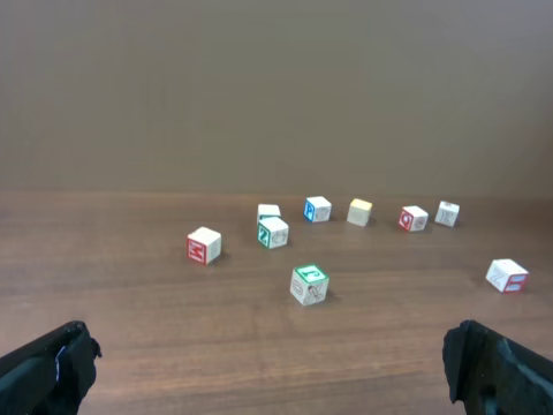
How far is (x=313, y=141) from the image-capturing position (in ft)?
2.073

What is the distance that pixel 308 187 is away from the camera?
26.34 inches

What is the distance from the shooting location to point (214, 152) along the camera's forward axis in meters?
0.608

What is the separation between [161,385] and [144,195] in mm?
359

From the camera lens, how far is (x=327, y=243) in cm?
52.7

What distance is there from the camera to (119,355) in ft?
1.050

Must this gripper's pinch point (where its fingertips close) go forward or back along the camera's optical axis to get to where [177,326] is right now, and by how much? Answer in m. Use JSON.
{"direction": "forward", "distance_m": 0.262}

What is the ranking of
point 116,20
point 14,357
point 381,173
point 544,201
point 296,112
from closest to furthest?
1. point 14,357
2. point 116,20
3. point 296,112
4. point 381,173
5. point 544,201

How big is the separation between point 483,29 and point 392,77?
0.545 feet

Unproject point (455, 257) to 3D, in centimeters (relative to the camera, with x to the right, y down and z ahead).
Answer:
(25.7, 7.2, 53.4)

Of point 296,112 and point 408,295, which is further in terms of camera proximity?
point 296,112

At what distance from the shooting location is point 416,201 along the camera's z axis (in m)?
0.703

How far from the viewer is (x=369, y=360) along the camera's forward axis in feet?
1.138

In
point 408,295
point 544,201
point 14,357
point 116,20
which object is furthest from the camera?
point 544,201

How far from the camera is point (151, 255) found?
1.500 feet

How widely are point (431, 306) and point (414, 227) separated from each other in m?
0.182

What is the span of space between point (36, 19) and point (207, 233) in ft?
1.175

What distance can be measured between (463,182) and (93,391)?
703 mm

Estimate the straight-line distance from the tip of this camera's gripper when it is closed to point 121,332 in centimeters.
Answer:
29.6

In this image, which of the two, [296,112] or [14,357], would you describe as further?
[296,112]

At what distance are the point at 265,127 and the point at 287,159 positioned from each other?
0.068m

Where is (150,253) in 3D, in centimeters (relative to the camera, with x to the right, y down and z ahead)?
(-15.5, 5.6, 45.9)

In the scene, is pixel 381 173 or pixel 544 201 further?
pixel 544 201

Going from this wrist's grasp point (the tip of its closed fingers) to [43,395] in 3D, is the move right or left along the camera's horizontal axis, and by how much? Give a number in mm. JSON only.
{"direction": "left", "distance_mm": 47}

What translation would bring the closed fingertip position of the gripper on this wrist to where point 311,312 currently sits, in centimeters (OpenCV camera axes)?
(3.8, 7.7, 30.0)

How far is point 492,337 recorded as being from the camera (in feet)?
0.268

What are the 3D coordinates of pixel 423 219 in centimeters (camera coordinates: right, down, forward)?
(23.0, 1.9, 58.3)
